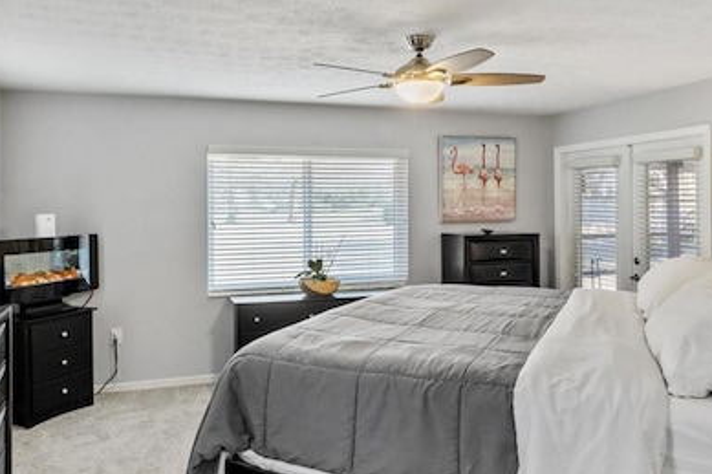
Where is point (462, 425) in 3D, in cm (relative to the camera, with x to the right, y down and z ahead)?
(33, 59, 190)

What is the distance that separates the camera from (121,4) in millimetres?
2722

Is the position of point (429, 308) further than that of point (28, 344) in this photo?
No

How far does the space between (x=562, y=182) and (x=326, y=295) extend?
2795 mm

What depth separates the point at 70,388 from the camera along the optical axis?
4417mm

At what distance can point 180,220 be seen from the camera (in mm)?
5088

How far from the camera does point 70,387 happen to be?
4416 mm

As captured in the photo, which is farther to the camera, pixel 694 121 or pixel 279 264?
pixel 279 264

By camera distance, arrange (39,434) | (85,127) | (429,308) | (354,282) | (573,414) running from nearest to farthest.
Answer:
(573,414) < (429,308) < (39,434) < (85,127) < (354,282)

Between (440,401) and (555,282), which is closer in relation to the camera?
(440,401)

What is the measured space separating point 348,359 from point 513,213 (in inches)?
174

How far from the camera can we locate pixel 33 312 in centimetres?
427

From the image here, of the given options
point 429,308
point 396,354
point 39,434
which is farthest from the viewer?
point 39,434

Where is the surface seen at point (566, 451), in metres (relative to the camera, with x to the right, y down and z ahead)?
(0.59, 0.60, 1.71)

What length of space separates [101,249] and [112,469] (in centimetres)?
201

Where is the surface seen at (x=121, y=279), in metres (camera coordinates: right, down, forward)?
(-1.97, 0.35, 4.94)

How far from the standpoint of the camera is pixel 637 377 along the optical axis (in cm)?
175

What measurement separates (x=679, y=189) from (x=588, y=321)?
3083 millimetres

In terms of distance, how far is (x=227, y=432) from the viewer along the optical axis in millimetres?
2195

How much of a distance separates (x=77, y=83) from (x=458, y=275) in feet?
12.0

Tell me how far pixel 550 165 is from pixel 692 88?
1.79m

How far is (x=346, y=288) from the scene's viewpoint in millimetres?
5622

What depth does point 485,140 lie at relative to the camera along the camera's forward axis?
238 inches
